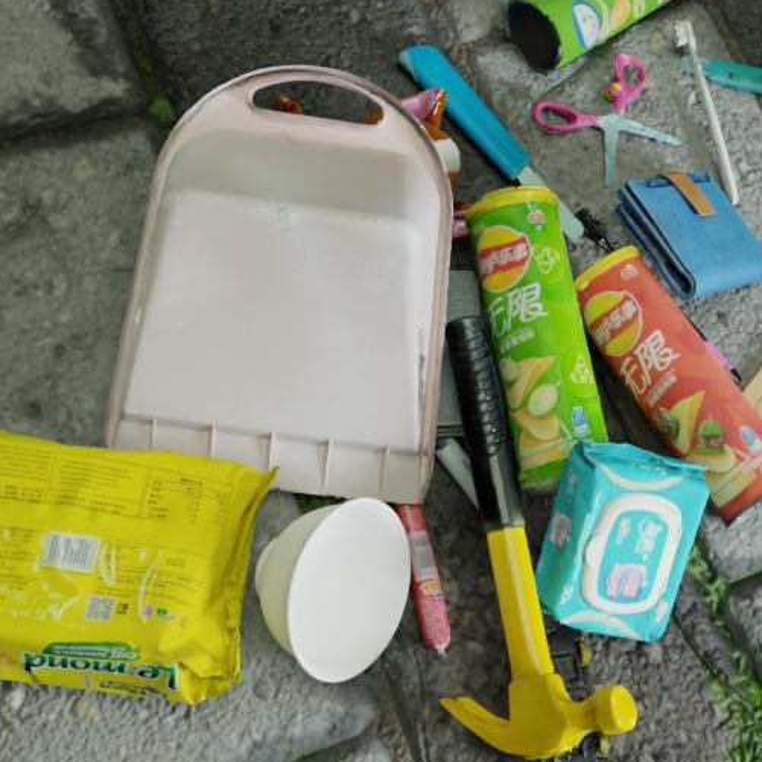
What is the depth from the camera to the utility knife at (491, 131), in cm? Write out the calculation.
Edge pixels: (410, 47), (581, 236)
Real size across the line of sight: about 20.6 cm
Apparent size = sqrt((581 - 410)^2 + (236 - 47)^2) = 255 px
Focal length: about 1400 px
Distance from the camera = focal length * real size / apparent size = 1400 * 20.6 / 255 = 113.1 cm
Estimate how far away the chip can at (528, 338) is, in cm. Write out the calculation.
Edge pixels: (491, 191), (552, 493)
Real size across the line of sight: about 22.3 cm
Apparent size = sqrt((552 - 491)^2 + (493 - 191)^2) = 308 px
Distance from the camera = focal length * real size / apparent size = 1400 * 22.3 / 308 = 101.4 cm
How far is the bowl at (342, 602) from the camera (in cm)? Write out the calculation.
Edge pixels: (335, 504), (334, 683)
Real size across the line of sight: about 11.7 cm
Apparent size = sqrt((335 - 334)^2 + (683 - 504)^2) = 179 px
Distance from the camera = focal length * real size / apparent size = 1400 * 11.7 / 179 = 91.5 cm
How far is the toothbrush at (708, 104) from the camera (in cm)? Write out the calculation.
Edge pixels: (679, 20), (735, 205)
Real size across the line of sight: about 16.5 cm
Apparent size = sqrt((735 - 679)^2 + (205 - 20)^2) = 193 px
Distance from the camera = focal length * real size / apparent size = 1400 * 16.5 / 193 = 119.7 cm
